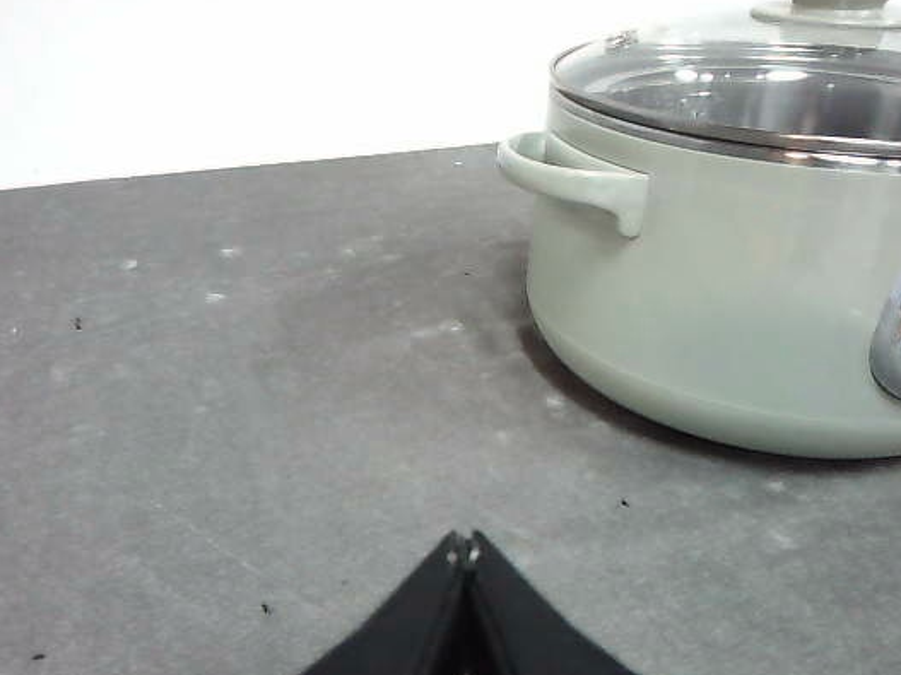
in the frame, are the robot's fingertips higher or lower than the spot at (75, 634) higher
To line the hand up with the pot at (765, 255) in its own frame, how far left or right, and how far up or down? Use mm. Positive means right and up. (108, 23)
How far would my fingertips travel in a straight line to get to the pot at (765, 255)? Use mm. 199
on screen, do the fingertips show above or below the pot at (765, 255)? below
